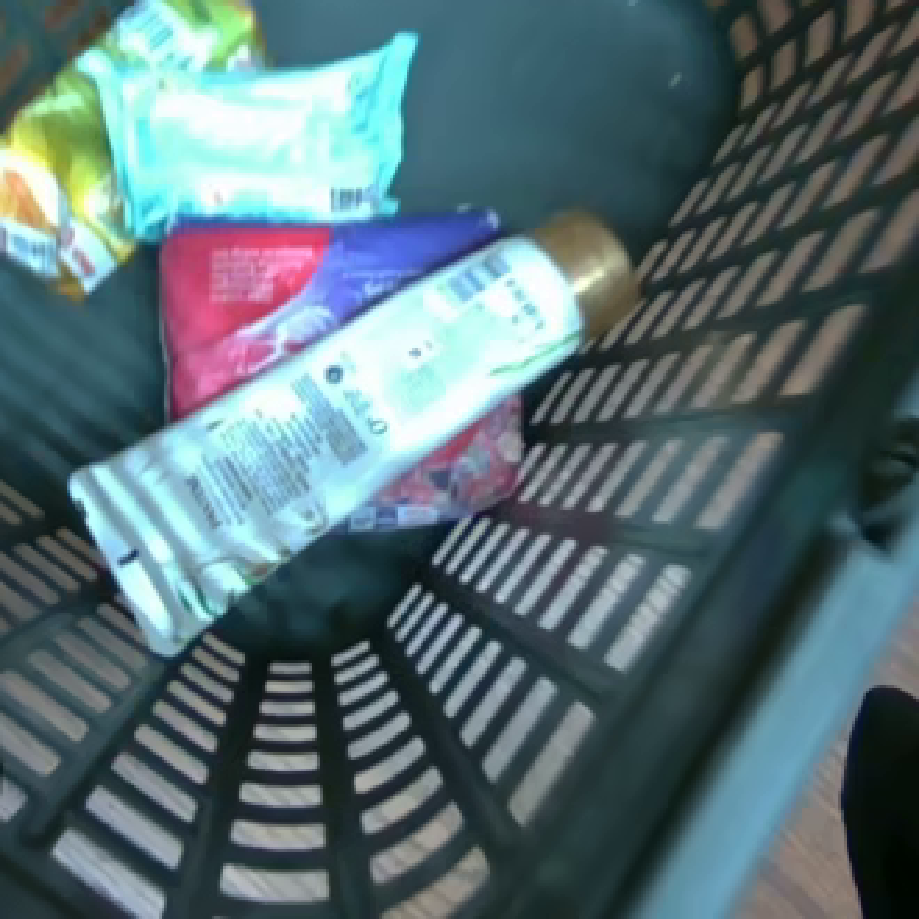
Tell me the distance between the camera and the gold cap at pixel 577,238. (Unit: centimeters) No need to be exact.
Answer:
The camera is 32 cm from the gold cap at pixel 577,238.
How much left-right adjustment before the fingers are lined up with the barcode at pixel 485,274 (centimeters)? No need to be exact.
Answer:
3 cm right, more or less.
Along the direction of approach, how far does the green packet at pixel 45,199 lie ahead of the tips (centimeters)? No need to be exact.
Answer:
Around 27 cm to go.
What's the approach-axis offset to the white bottle at pixel 224,491 from the fingertips (centimeters)? No need to be exact.
Answer:
20 cm ahead.
how much left or right till im lined up with the white bottle at pixel 224,491
(Unit: centimeters) No need to be exact.
Answer:
My estimate is 6 cm left.
Which way is the green packet at pixel 45,199 from the gripper, left or right?
Answer:
Pretty sure it's left.
